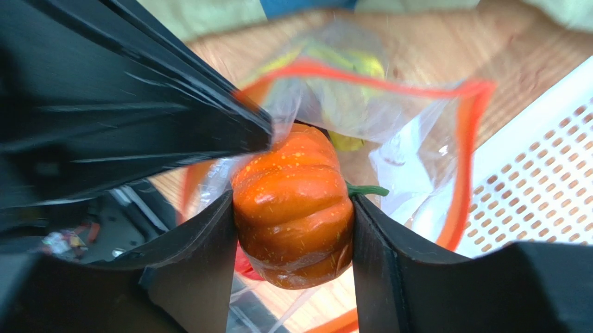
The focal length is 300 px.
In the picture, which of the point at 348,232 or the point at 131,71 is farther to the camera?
the point at 348,232

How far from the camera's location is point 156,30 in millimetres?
88

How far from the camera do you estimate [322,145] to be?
0.132 metres

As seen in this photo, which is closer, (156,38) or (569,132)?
(156,38)

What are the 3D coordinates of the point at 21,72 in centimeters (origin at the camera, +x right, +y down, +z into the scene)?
(-6.9, -2.4, 7.6)

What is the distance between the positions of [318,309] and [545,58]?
0.336 m

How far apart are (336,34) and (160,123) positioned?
0.264m

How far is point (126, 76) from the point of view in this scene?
0.268ft

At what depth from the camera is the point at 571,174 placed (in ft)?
0.893

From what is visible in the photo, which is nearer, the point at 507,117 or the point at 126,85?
the point at 126,85

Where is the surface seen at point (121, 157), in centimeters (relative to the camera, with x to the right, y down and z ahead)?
(-5.8, -0.3, 10.1)

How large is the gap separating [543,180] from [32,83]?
36.4 cm

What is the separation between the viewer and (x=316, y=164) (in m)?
0.120

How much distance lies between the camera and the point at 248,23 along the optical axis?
31.1cm

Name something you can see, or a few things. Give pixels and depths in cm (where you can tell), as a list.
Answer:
- zip-top bag (411, 149)
- orange ribbed plastic fruit (293, 173): 11.2 cm

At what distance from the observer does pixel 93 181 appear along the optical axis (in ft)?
0.320

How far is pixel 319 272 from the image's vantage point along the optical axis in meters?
0.114

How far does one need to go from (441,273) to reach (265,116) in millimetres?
81
